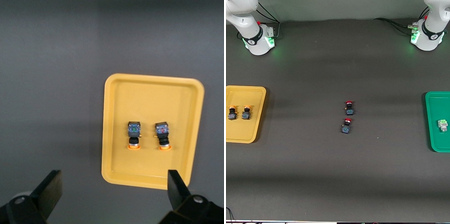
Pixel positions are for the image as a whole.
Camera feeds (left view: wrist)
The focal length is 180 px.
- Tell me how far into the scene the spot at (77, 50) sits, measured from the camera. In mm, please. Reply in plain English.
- The z-distance from the camera to the spot at (77, 50) is 520 mm.
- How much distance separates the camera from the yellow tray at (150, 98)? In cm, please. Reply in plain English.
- The distance between the lens and the yellow tray at (150, 98) is 51.1 cm.
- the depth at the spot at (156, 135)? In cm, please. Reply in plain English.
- The camera is separated from the spot at (156, 135) by 53.2 cm.
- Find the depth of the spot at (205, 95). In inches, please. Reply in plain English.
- The camera sees the spot at (205, 95) at a depth of 19.1 in.
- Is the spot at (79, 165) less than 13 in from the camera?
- no
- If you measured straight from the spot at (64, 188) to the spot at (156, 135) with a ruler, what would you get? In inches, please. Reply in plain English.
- As the crow flies, the spot at (64, 188) to the spot at (156, 135) is 14.3 in.
